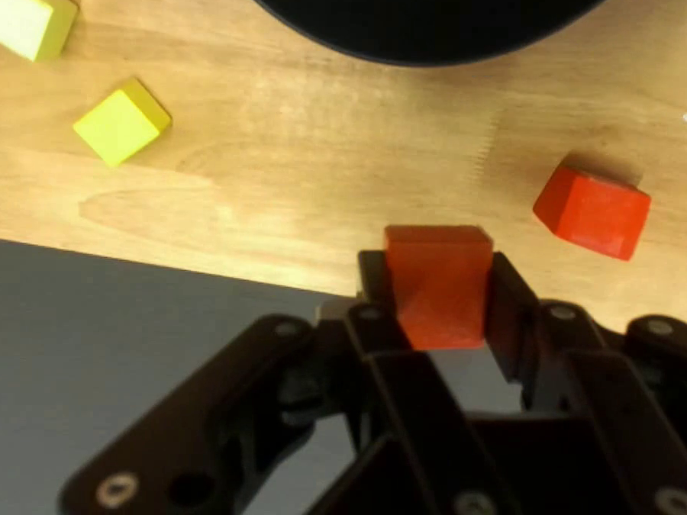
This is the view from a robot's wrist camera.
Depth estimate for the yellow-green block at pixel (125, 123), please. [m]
Approximately 0.27 m.
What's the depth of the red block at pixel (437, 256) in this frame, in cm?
Close to 15 cm.
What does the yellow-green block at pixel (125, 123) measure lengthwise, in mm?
It's about 40 mm long.
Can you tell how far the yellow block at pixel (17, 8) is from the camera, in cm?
24 cm or so.
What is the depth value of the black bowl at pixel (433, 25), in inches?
Depth: 8 in.
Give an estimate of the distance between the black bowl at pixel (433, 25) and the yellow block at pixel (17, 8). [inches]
Just about 7 in.
